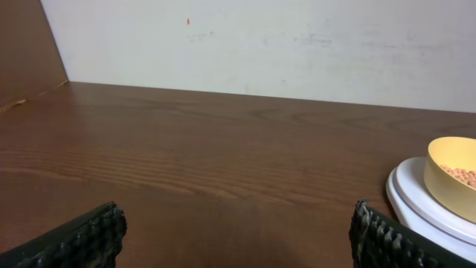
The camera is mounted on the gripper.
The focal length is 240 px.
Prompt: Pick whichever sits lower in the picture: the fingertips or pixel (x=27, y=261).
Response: pixel (x=27, y=261)

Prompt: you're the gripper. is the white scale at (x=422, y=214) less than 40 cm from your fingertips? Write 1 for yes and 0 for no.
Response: 1

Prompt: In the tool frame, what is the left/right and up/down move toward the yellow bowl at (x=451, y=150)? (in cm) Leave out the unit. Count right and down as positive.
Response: 28.0, 8.6

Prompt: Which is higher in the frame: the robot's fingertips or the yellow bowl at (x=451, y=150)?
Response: the yellow bowl at (x=451, y=150)

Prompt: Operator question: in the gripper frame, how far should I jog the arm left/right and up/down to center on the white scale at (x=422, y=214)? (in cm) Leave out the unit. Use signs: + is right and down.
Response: 20.8, 13.1

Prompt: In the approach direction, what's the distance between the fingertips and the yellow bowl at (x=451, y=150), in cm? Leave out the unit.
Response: 20.4

